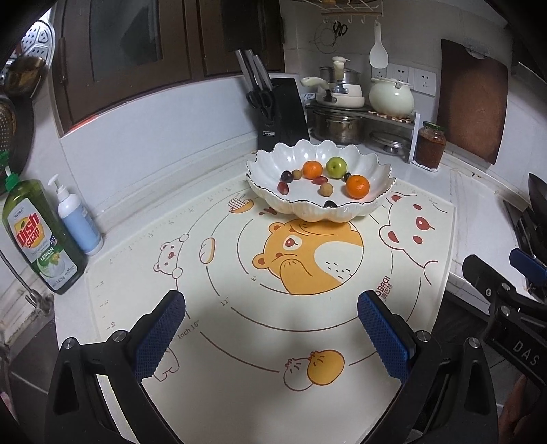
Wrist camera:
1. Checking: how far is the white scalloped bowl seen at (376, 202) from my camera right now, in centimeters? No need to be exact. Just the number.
28
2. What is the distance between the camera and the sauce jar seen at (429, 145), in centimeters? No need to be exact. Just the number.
47
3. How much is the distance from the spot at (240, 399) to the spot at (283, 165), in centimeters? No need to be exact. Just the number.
45
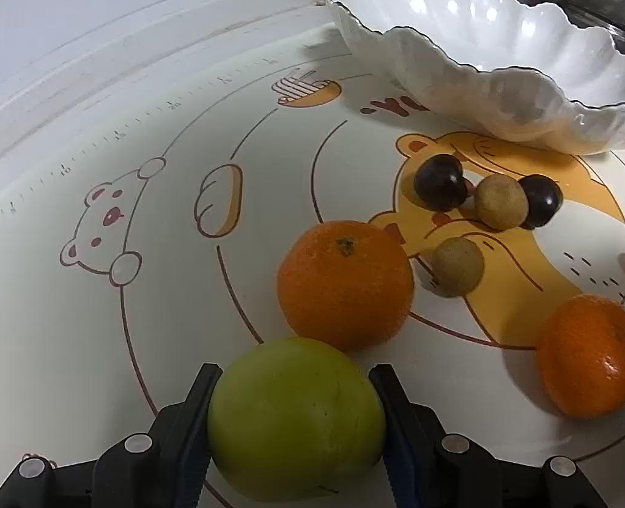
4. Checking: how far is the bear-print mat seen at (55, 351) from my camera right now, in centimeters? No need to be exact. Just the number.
14
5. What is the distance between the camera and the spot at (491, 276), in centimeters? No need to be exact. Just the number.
15
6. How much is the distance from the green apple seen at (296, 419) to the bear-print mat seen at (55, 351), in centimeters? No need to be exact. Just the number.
13
